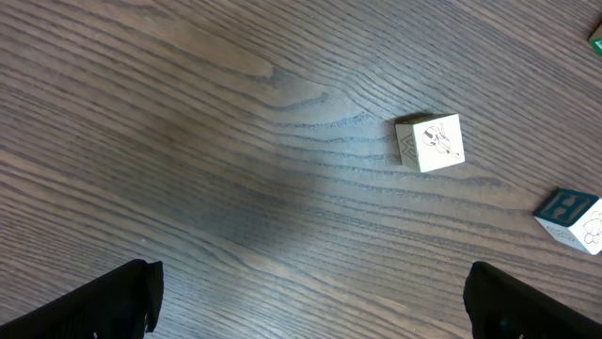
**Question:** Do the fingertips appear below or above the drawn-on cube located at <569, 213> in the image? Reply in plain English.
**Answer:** The fingertips appear below the drawn-on cube located at <569, 213> in the image.

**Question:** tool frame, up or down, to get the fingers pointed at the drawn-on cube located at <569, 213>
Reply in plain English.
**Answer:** In the end effector's frame, pointing straight at the drawn-on cube located at <569, 213> requires the gripper to move down.

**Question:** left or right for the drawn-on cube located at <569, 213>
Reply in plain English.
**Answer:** With respect to the fingers, the drawn-on cube located at <569, 213> is located on the right.

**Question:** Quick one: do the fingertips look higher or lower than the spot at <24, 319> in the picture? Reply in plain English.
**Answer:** The fingertips are higher in the picture.

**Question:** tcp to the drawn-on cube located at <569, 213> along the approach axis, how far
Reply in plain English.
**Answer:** Depth-wise, along the approach, the drawn-on cube located at <569, 213> lies in front of the fingers by 11.0cm.

